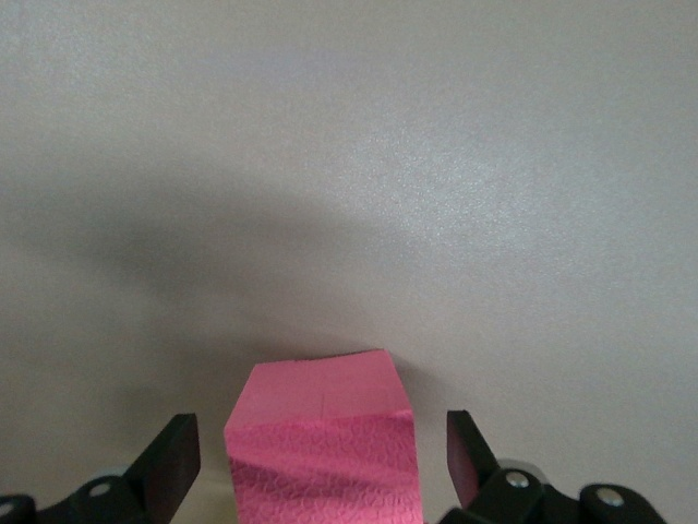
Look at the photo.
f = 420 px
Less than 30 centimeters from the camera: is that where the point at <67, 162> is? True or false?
True.

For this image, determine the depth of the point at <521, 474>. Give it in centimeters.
Roughly 10.5 centimeters.

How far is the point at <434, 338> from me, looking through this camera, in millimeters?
Roughly 190 millimeters.

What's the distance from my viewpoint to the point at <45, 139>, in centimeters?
Roughly 17.2 centimeters.

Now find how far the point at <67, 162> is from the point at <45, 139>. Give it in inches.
Roughly 0.5 inches.

